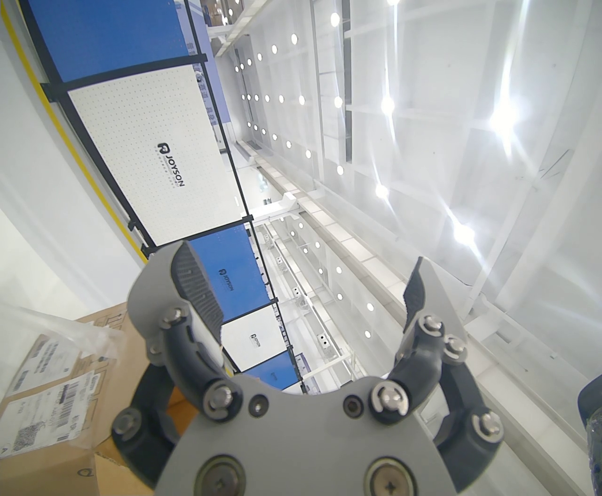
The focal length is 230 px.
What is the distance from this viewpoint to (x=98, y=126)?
1656 mm

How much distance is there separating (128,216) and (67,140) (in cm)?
78.5

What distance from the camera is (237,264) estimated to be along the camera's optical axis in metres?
2.894

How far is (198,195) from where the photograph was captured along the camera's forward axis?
7.399 ft

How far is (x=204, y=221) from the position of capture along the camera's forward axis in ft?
7.969

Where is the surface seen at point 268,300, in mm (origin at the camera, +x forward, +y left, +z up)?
(3448, 593, -807)

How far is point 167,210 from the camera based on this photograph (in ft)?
7.243

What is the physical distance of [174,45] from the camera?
159.5 centimetres

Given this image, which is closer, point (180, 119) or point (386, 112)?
point (180, 119)

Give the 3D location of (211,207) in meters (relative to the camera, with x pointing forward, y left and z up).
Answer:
(2.373, 1.015, 0.435)

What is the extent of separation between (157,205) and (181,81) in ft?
3.665

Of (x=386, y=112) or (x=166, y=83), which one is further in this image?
(x=386, y=112)

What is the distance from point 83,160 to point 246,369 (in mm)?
3913

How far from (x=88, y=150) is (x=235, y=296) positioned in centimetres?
222.2

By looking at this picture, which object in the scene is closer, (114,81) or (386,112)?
(114,81)

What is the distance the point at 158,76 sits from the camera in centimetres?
165.7

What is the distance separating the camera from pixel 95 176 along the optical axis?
1.812 m

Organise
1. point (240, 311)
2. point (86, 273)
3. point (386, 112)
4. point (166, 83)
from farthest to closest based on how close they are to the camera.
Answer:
point (386, 112), point (240, 311), point (166, 83), point (86, 273)

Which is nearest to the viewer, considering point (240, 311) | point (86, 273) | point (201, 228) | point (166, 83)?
point (86, 273)

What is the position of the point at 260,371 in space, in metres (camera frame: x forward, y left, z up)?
(4.335, 0.918, -2.419)

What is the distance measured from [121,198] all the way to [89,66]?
1.020m

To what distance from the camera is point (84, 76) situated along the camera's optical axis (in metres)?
1.467

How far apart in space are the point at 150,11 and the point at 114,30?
11.41 inches
